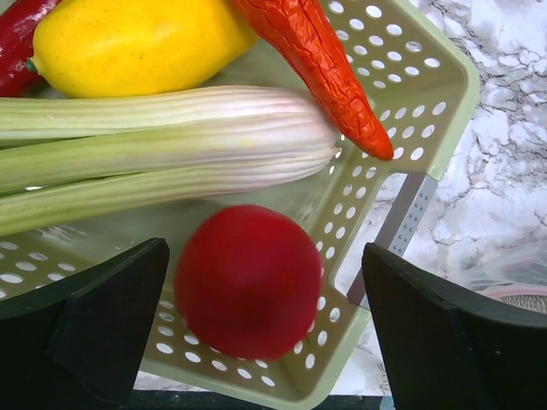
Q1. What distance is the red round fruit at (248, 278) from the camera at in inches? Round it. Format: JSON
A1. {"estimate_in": 6}

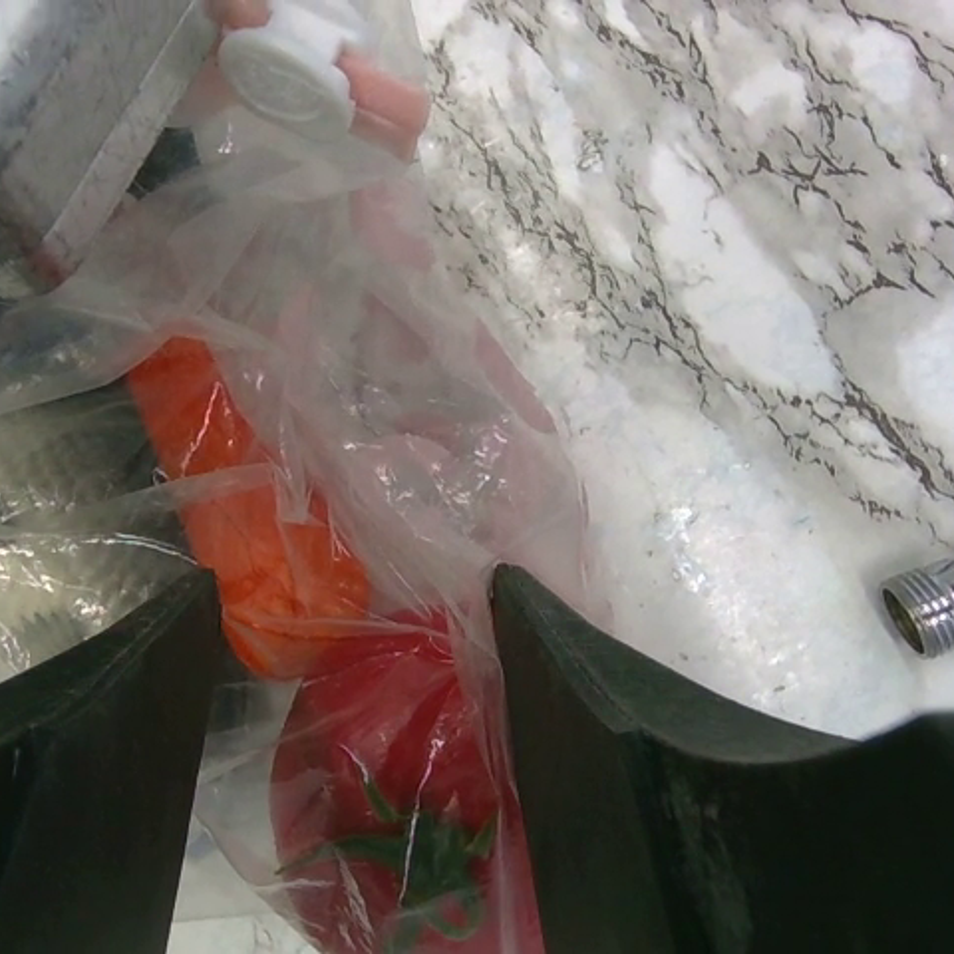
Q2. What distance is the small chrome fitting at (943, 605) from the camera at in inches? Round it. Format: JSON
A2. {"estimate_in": 7}

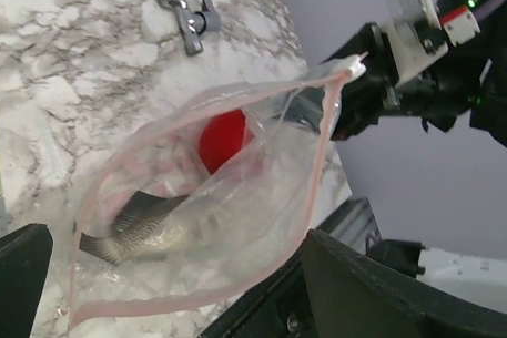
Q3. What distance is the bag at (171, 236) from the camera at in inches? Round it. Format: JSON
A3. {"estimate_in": 14}

